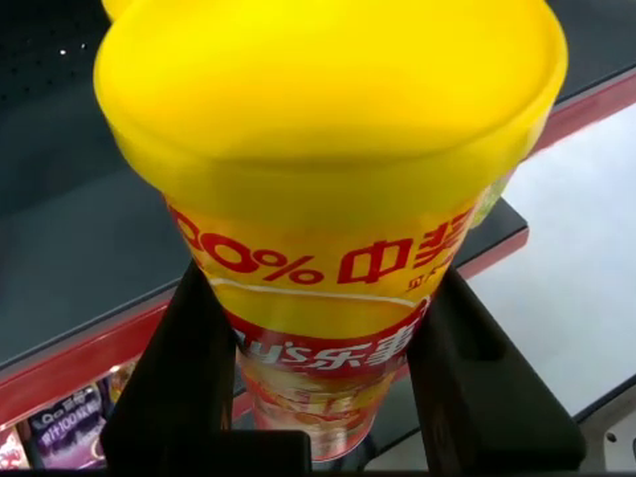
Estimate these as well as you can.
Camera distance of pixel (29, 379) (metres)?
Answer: 0.300 metres
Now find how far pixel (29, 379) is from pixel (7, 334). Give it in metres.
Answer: 0.041 metres
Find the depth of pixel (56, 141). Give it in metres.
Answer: 0.425 metres
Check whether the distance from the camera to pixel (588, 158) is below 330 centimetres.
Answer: yes
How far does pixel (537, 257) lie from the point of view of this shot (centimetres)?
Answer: 146.8 centimetres
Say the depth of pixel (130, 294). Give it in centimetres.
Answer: 33.0 centimetres
